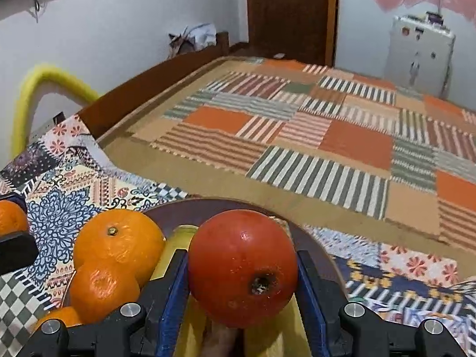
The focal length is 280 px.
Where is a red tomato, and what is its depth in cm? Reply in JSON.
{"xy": [241, 254], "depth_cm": 9.7}
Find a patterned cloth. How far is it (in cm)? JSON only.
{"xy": [359, 144], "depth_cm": 63.5}
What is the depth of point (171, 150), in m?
0.655
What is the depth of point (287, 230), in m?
0.192
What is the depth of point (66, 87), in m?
1.089
